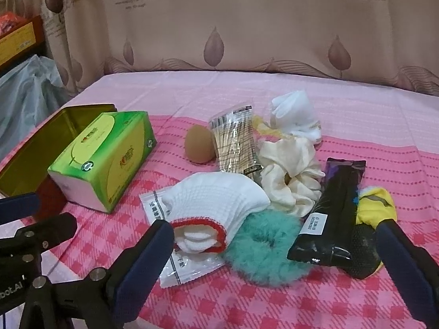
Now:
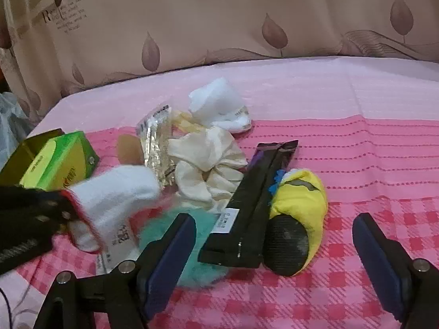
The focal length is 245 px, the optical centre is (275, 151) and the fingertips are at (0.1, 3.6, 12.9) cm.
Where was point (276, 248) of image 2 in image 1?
[354, 253]
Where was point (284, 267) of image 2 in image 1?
[359, 270]
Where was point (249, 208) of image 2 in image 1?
[336, 215]
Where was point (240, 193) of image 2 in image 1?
[324, 201]
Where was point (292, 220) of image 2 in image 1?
[371, 230]
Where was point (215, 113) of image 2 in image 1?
[292, 122]
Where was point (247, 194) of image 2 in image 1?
[332, 202]
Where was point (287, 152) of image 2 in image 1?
[359, 170]
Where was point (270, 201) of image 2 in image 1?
[355, 211]
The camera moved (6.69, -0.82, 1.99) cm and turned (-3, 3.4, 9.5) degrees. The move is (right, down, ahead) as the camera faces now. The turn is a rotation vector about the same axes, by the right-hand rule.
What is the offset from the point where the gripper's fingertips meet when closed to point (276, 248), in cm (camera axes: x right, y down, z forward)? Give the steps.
Same point in image 1: (354, 253)
Lens distortion: too large to triangulate
Depth ≈ 17.0 cm
Right of the camera ≈ 0.0 cm
Down from the camera ≈ 7.2 cm
From the fingertips = (right, down, depth) - fingertips = (0.0, 7.2, 17.0) - (0.1, 3.6, 12.9) = (-0.1, 3.6, 4.1) cm
Between the fingers? no
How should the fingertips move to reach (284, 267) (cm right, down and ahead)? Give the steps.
Same point in image 1: (359, 270)
Lens distortion: too large to triangulate
Depth ≈ 16.7 cm
Right of the camera ≈ 0.6 cm
Down from the camera ≈ 8.6 cm
From the fingertips = (right, down, depth) - fingertips = (0.6, 8.6, 16.7) - (0.1, 3.6, 12.9) = (0.5, 5.0, 3.8) cm
Between the fingers? no
